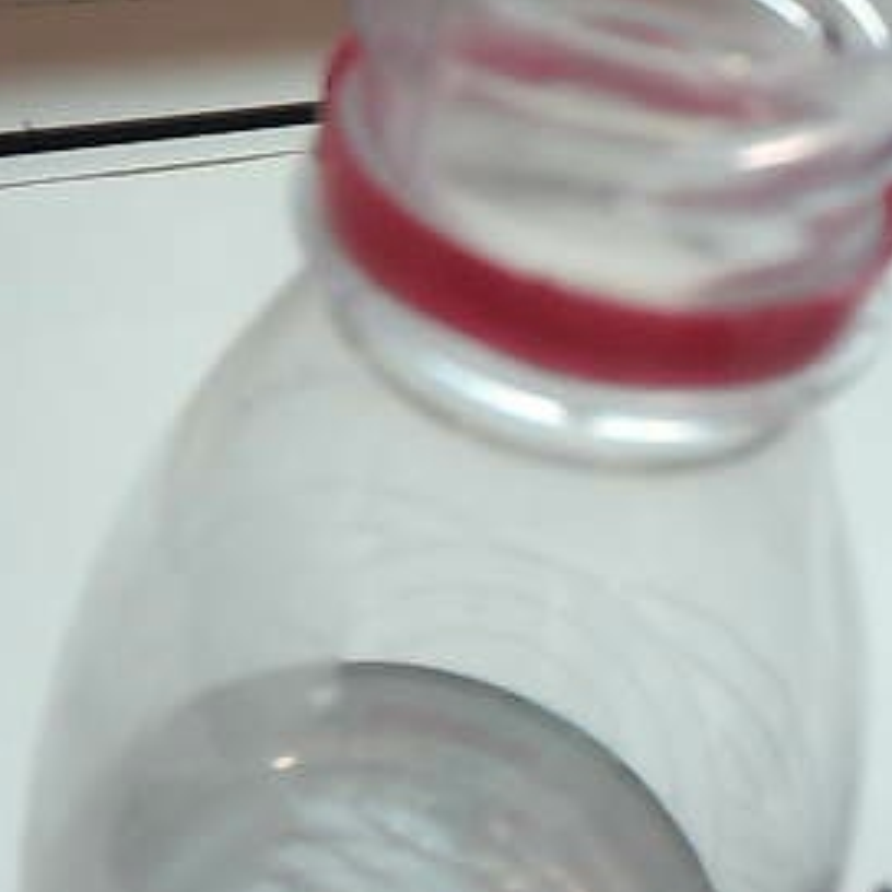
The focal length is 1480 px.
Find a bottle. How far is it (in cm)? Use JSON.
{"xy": [444, 775], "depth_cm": 30.5}
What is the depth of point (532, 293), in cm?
43.9
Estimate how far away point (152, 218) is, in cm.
44.1
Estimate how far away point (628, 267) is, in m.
0.458
